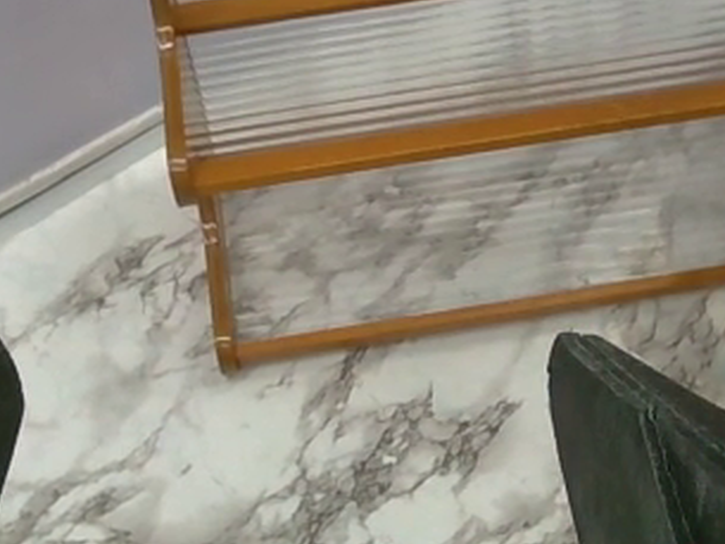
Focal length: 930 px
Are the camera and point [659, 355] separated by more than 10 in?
yes
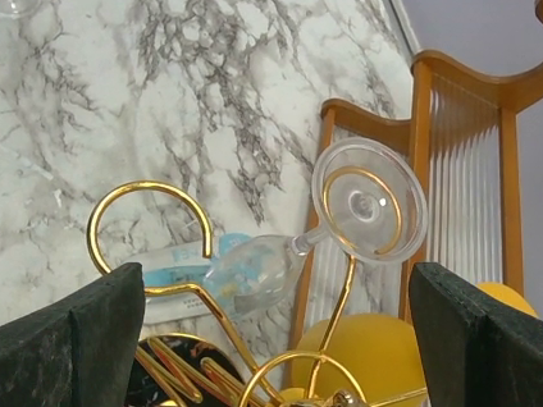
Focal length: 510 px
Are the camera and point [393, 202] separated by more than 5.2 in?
yes
